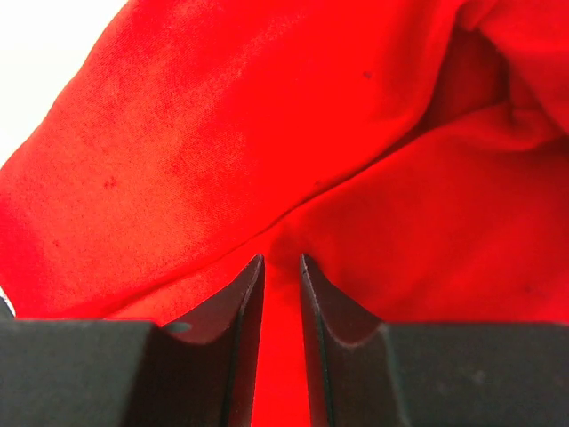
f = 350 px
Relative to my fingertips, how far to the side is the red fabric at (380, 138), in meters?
right: 0.033 m

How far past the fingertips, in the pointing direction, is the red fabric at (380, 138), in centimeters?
1.4 cm

